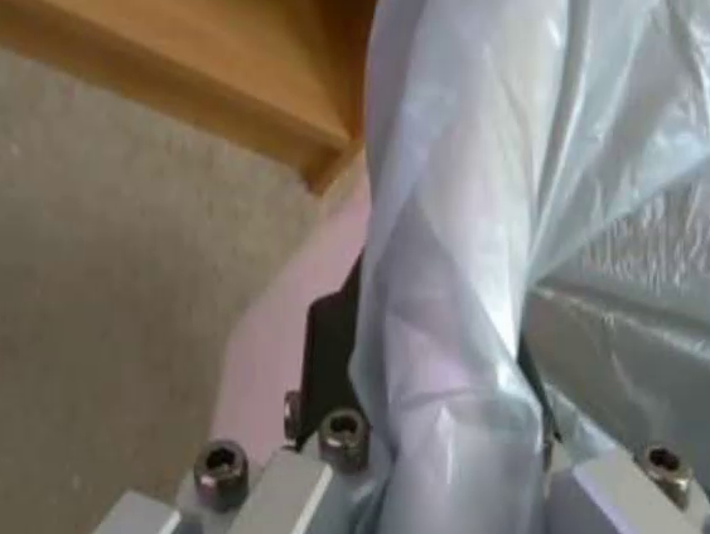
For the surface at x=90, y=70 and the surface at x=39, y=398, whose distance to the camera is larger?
the surface at x=90, y=70
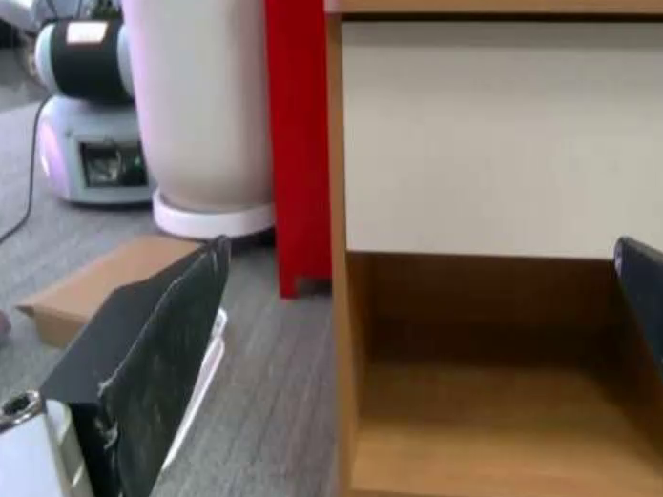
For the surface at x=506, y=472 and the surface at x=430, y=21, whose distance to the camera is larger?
the surface at x=506, y=472
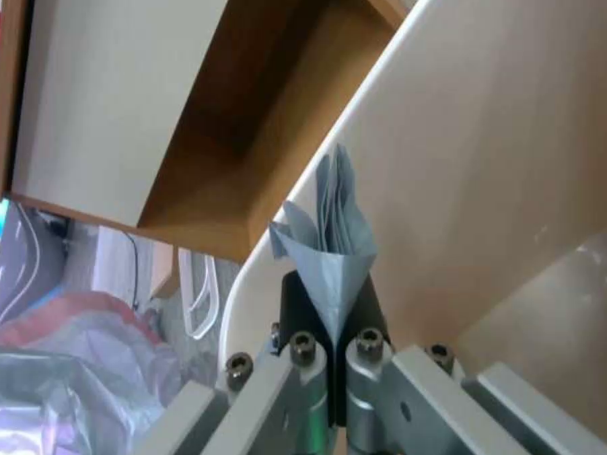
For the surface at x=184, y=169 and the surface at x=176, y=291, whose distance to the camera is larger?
the surface at x=176, y=291
